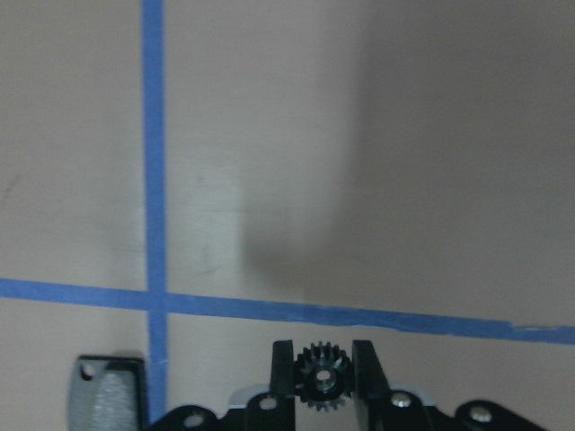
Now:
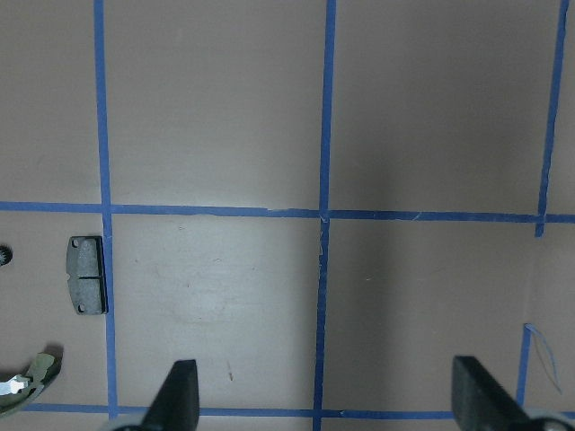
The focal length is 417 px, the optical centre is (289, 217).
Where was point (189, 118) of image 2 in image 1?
[360, 109]
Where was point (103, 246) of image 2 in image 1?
[148, 380]
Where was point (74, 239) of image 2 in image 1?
[85, 362]
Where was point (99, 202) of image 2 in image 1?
[142, 287]
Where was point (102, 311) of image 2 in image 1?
out of view
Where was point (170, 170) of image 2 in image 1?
[306, 226]
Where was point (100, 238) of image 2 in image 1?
[141, 364]
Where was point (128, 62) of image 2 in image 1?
out of view
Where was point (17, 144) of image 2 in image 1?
out of view
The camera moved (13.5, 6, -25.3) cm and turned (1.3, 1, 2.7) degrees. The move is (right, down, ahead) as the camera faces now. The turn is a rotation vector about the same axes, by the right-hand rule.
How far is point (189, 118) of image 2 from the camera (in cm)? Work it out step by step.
In image 1: (360, 109)
Lens distortion: small
Without the rotation = (360, 109) rotated by (-1.3, -1, -2.7) degrees = (347, 116)
Shift in x = 347 − 189 = 158 px
Pixels from centre = 347 − 289 = 58 px
Depth = (focal length × move right − pixels from centre × move ahead) / shift = (417 × 13.5 − 58 × (-25.3)) / 158 = (5629.5 − (-1467.4)) / 158 = 7096.9 / 158 = 44.9 cm
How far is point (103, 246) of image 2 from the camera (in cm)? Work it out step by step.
In image 1: (148, 380)
Lens distortion: small
Without the rotation = (148, 380) rotated by (-1.3, -1, -2.7) degrees = (147, 399)
Shift in y = 399 − 246 = 153 px
Pixels from centre = 399 − 217 = 182 px
Depth = (focal length × move down − pixels from centre × move ahead) / shift = (417 × 6 − 182 × (-25.3)) / 153 = (2502 − (-4604.6)) / 153 = 7106.6 / 153 = 46.4 cm
